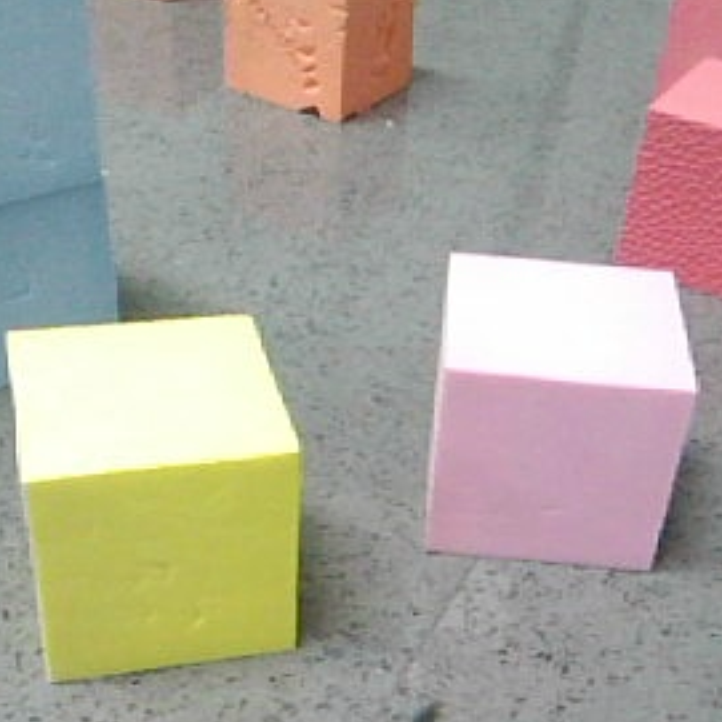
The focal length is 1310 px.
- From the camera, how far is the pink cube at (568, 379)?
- about 32.1 cm
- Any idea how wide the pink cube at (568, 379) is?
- about 6.3 cm
